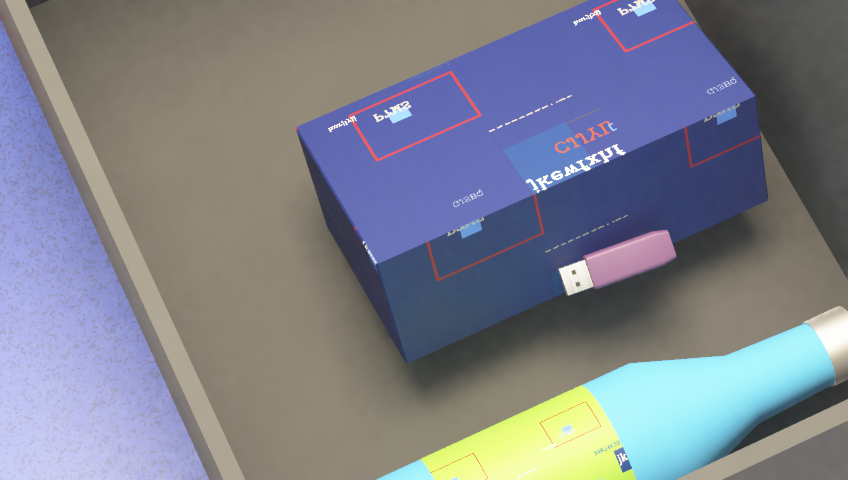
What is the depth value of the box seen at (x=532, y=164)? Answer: 0.975 meters
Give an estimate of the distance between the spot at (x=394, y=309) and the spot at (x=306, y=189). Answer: 0.117 meters
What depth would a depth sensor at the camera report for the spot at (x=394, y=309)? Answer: 0.974 meters
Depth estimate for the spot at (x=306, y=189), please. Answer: 1.070 meters
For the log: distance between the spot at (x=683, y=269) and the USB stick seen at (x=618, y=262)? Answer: 0.067 meters
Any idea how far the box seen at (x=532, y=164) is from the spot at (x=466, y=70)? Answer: 0.068 meters
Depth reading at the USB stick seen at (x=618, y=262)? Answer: 0.994 meters
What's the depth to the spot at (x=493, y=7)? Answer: 1.104 meters
